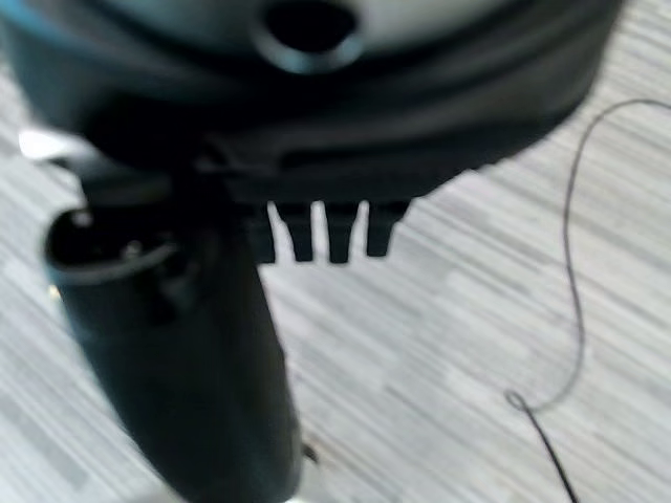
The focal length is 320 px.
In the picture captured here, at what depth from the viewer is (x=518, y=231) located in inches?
27.54

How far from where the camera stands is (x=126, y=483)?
1.911 feet

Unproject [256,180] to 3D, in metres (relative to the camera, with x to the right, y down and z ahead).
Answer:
(-0.017, -0.018, 0.070)

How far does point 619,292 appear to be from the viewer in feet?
2.101

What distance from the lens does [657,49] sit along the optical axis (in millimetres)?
832

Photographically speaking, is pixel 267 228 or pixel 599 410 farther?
pixel 599 410

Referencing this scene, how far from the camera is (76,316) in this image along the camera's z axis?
0.065 metres

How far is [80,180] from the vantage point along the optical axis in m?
0.070

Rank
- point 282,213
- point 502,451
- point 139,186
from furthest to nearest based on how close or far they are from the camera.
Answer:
point 502,451 > point 282,213 > point 139,186

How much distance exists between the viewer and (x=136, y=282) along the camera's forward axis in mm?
65

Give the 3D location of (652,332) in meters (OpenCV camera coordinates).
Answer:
(0.615, 0.136, 0.609)

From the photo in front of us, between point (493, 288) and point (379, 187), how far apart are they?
67.4 centimetres

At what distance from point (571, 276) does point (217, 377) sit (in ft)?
2.553

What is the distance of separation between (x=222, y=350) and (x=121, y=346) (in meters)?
0.021

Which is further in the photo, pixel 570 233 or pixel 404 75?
pixel 570 233

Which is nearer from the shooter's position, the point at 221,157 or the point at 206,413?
the point at 221,157

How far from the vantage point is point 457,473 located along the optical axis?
0.548 meters

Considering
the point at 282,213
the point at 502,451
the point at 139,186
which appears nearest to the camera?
the point at 139,186

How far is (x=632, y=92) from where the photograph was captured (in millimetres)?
786

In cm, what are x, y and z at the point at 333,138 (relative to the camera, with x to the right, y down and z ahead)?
(0.0, -2.1, 5.5)

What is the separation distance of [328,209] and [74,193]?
95.3 centimetres
